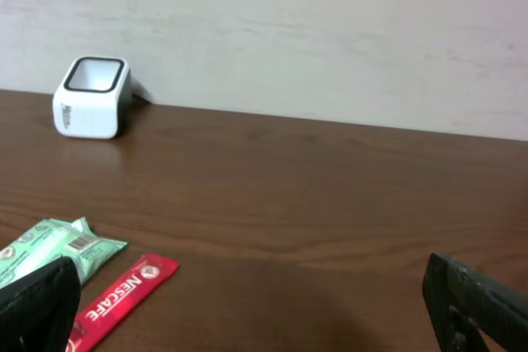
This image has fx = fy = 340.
- Reading the photo row by row from the bottom, which of the red packet near (96, 321) or the mint-green pouch would you reach first?
= the red packet
- If I add a logo on one half, which half keeps it off the mint-green pouch, right or left?
= right
- Dragging the mint-green pouch to the left in the image: away from the centre or toward the centre?
= away from the centre
